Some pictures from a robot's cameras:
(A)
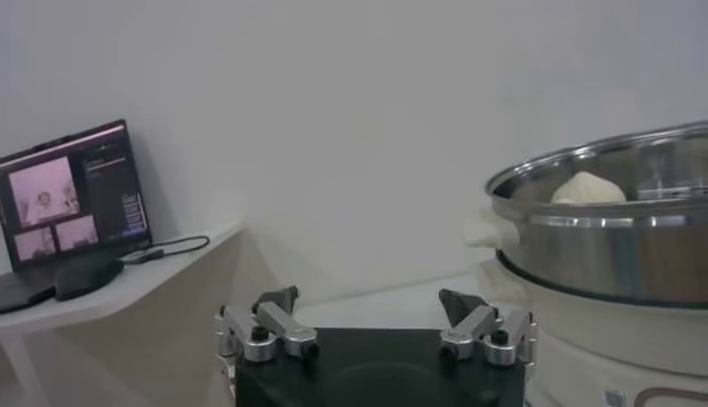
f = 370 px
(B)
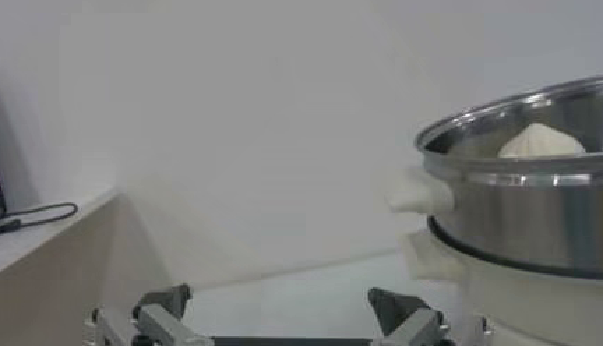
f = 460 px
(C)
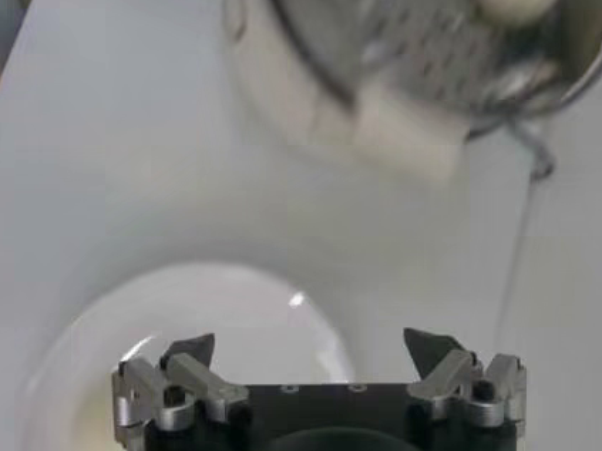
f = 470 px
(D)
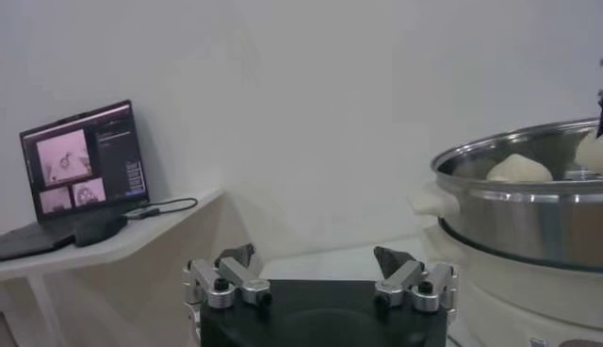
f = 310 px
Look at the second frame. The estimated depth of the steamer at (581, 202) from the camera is two hundred fifty-six millimetres.
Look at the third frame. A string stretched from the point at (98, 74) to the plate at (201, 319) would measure two hundred forty-seven millimetres.
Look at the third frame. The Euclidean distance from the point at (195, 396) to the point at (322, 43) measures two hundred forty-nine millimetres.
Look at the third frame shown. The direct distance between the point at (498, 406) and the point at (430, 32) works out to three hundred twenty-two millimetres.
